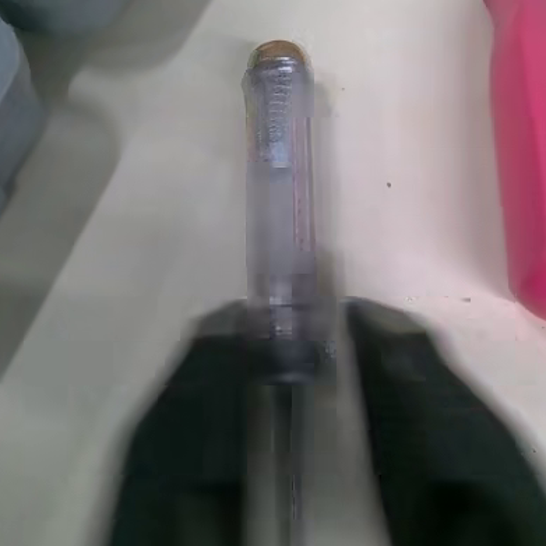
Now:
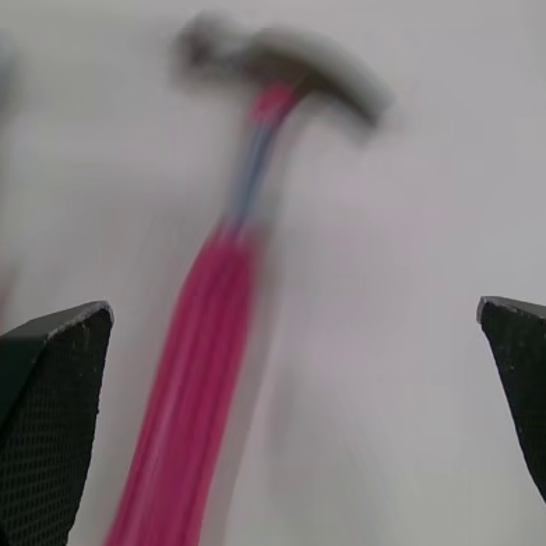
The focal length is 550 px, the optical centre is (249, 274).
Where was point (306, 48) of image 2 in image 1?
out of view
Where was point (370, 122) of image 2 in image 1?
out of view
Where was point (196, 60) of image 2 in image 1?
out of view
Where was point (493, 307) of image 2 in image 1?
on the gripper
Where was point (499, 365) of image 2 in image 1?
on the gripper
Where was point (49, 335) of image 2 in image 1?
on the gripper
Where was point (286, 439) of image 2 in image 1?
out of view
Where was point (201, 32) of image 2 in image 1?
out of view
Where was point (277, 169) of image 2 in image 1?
out of view
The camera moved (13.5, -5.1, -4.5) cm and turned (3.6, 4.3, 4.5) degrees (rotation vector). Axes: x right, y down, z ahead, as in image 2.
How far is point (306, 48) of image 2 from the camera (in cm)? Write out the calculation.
In image 1: out of view, so can't triangulate
Depth ≈ 18.8 cm
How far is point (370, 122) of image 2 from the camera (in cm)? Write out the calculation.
In image 1: out of view, so can't triangulate
Depth ≈ 17.5 cm
